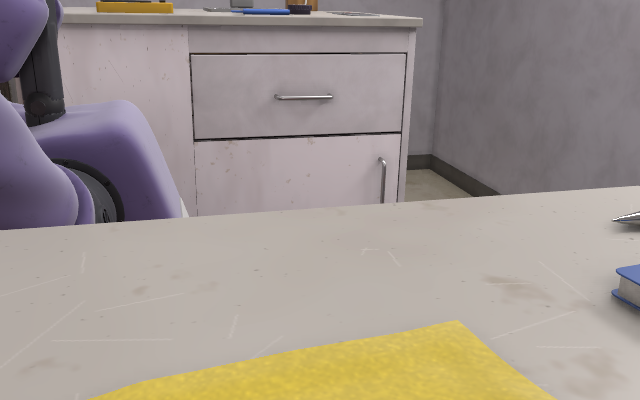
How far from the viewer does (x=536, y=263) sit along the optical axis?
274mm

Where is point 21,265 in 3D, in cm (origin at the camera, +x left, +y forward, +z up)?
(13.2, 26.0, -2.9)

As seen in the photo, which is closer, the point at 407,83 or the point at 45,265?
the point at 45,265

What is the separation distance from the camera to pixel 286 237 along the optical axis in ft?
0.974

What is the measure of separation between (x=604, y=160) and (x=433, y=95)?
5.045 ft

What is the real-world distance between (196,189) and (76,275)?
1062 millimetres

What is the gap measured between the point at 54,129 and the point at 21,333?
0.383 meters

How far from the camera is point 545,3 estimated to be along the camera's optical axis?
2.648 m

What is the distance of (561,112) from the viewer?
101.99 inches

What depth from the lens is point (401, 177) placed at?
142.1 cm

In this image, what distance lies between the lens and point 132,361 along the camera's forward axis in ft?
0.637

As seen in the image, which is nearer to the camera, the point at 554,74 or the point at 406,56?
the point at 406,56

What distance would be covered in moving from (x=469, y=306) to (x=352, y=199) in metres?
1.173

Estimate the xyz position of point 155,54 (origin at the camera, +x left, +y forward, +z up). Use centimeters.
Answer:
(33.2, 118.8, 29.4)

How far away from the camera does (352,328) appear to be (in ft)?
0.710

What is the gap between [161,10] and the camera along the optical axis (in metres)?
1.206

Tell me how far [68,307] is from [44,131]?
37.1 cm

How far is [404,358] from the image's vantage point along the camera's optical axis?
191 millimetres

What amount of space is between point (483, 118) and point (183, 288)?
3.166 m

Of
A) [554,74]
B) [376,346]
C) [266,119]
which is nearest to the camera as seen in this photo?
[376,346]

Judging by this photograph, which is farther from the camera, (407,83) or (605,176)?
(605,176)

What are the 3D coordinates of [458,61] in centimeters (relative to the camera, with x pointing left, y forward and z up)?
(-81.3, 345.1, 81.3)

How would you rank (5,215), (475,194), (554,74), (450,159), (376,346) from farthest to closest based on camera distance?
(450,159) → (475,194) → (554,74) → (5,215) → (376,346)
